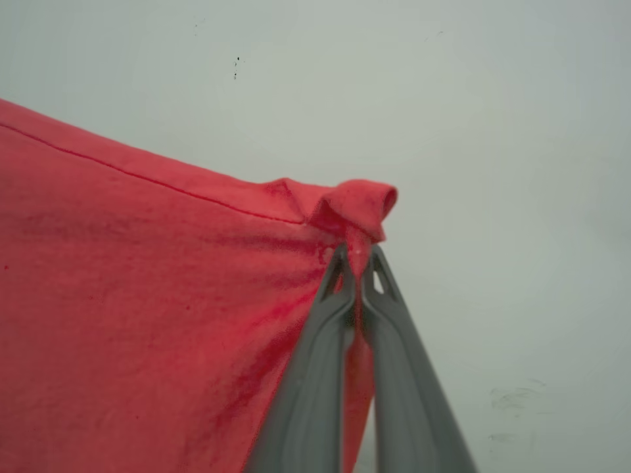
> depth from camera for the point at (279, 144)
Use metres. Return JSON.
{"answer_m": 0.553}
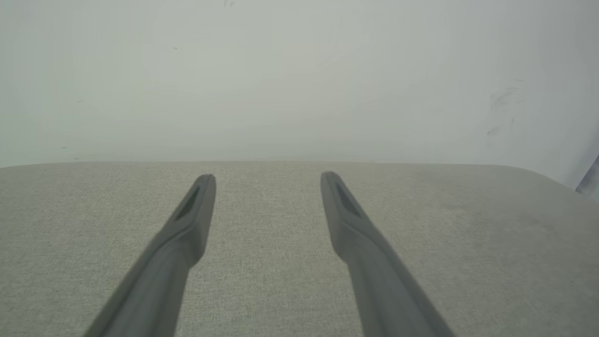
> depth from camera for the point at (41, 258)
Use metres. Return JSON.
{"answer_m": 0.228}
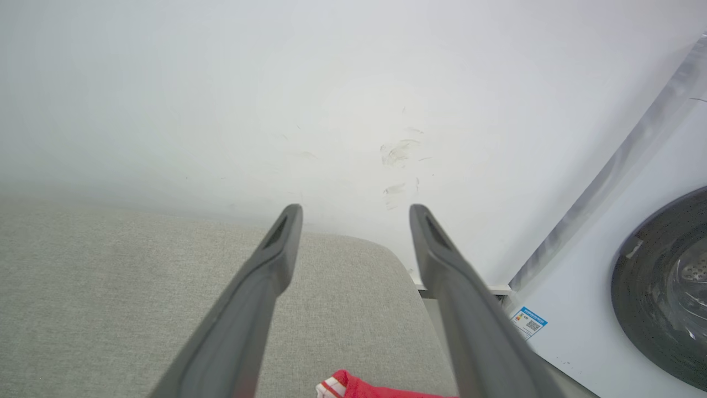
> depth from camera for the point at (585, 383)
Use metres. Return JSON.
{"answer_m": 0.735}
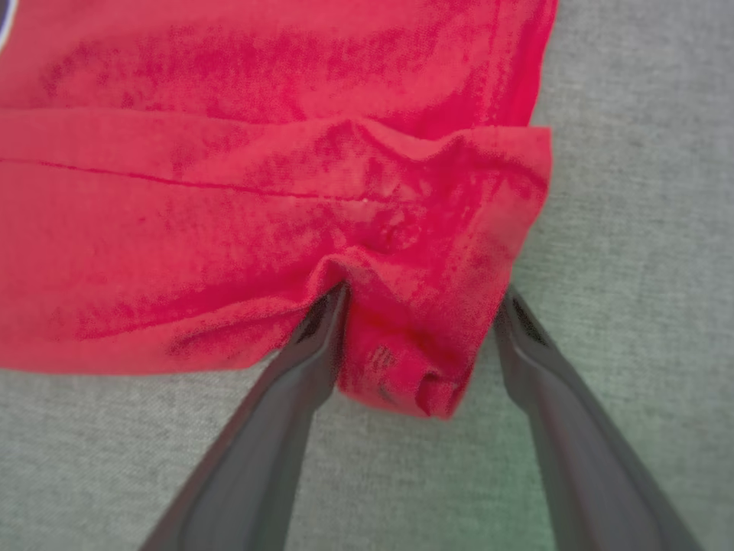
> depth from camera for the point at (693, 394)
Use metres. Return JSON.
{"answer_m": 0.088}
